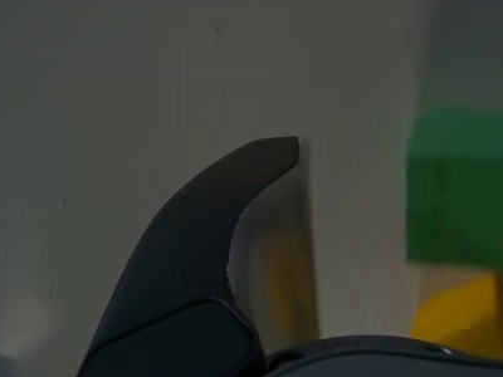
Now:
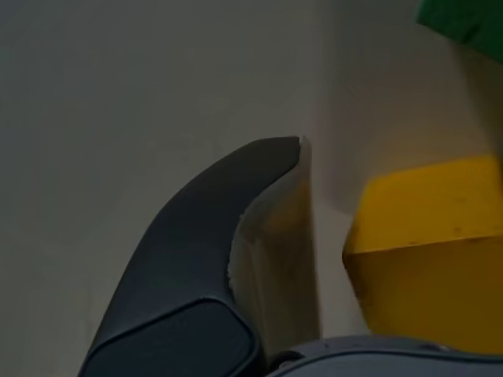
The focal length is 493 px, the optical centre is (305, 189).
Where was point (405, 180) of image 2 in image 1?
[433, 311]
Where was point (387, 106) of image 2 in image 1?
[404, 267]
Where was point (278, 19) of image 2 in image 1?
[318, 237]
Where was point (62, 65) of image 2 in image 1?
hidden
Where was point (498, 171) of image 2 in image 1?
[488, 294]
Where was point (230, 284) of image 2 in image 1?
on the gripper
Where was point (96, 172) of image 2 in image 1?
hidden
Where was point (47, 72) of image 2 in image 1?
hidden
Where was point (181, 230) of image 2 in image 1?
on the gripper
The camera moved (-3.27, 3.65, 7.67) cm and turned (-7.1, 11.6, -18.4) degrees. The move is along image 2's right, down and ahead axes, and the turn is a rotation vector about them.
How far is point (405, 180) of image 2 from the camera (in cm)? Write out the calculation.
In image 1: (433, 311)
Lens distortion: small
Without the rotation = (433, 311) rotated by (7.1, -11.6, 18.4) degrees = (297, 263)
Shift in x = 297 - 405 = -108 px
Pixels from centre = 297 - 305 = -8 px
Depth = (focal length * move right - pixels from centre * move ahead) / shift = (493 * (-3.27) - (-8) * 7.67) / (-108) = (-1612.11 - (-61.36)) / (-108) = -1550.75 / (-108) = 14.4 cm
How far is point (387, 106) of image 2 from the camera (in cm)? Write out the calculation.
In image 1: (404, 267)
Lens distortion: small
Without the rotation = (404, 267) rotated by (7.1, -11.6, 18.4) degrees = (285, 216)
Shift in y = 216 - 106 = 110 px
Pixels from centre = 216 - 189 = 27 px
Depth = (focal length * move down - pixels from centre * move ahead) / shift = (493 * 3.65 - 27 * 7.67) / 110 = (1799.45 - 207.09) / 110 = 1592.36 / 110 = 14.5 cm
